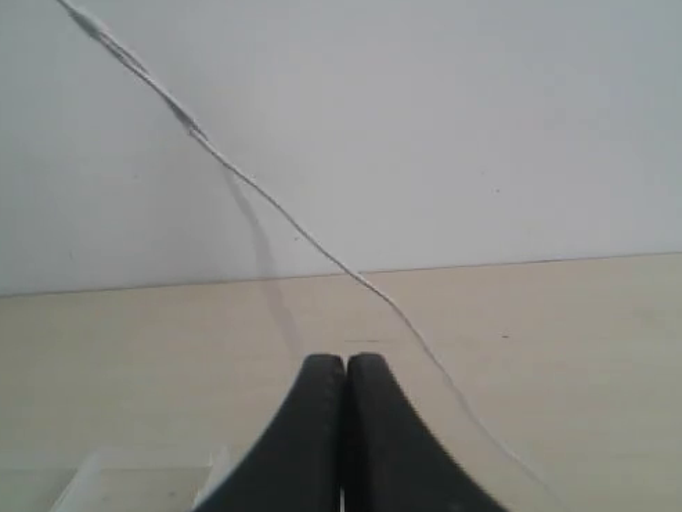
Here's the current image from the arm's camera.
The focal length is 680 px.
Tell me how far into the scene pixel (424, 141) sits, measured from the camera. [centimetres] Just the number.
63.1

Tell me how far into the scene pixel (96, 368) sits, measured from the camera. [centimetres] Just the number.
59.4

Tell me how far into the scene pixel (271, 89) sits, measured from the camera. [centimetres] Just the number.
62.2

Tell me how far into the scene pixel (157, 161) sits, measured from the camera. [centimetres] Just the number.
66.9

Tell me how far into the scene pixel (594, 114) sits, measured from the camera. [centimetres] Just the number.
60.5

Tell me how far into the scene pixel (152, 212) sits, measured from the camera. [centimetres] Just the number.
69.6

